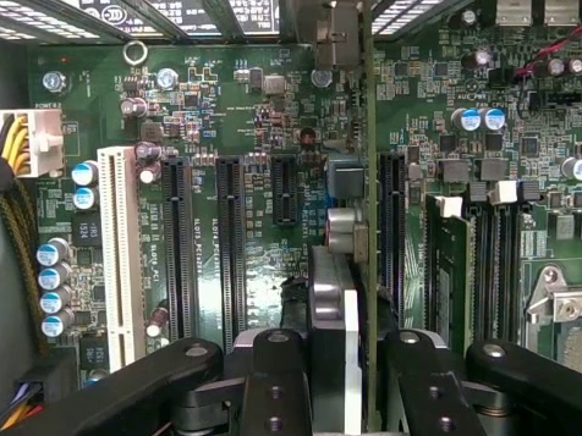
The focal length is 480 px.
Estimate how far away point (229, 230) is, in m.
0.186
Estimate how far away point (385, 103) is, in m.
0.187
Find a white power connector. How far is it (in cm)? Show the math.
Pixel: (44, 122)
Endpoints: (28, 109), (33, 176)
Size in pixels = √((33 − 28)² + (176 − 109)²) = 67 px
Physical size ≈ 2.2 cm
Distance = focal length × physical size / size in pixels = 480 × 2.2 / 67 = 15.8 cm
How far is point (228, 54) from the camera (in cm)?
18.2
